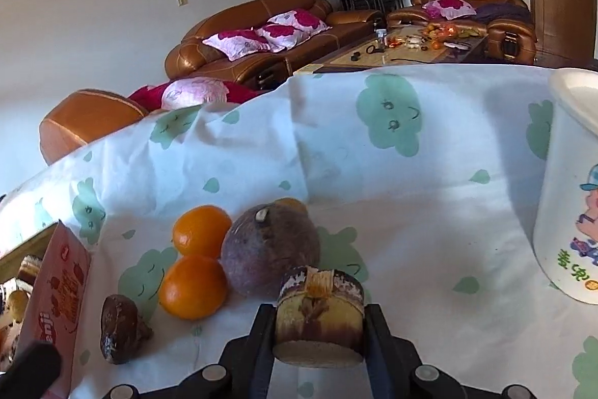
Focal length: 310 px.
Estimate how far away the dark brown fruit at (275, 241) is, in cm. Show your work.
Real size ~ 5.1 cm
Edges: (228, 282), (307, 215)
Size in the image = sqrt((307 - 228)**2 + (282 - 215)**2) = 104 px
Distance = focal length * real size / size in the image = 310 * 5.1 / 104 = 15.2 cm
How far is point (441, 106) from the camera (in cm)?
18.9
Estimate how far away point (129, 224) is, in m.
0.239
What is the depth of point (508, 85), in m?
0.182
